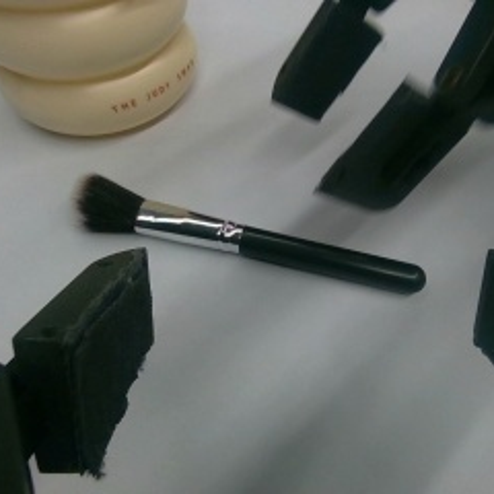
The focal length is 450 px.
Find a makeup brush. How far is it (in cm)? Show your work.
Position in the image: (120, 210)
Edges: (77, 197), (408, 291)
Apparent size = sqrt((408 - 77)**2 + (291 - 197)**2) = 344 px
Real size ~ 14.1 cm
Distance from the camera = focal length * real size / apparent size = 450 * 14.1 / 344 = 18.4 cm
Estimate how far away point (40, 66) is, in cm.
18.7
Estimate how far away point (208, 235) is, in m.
0.184
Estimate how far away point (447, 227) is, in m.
0.195
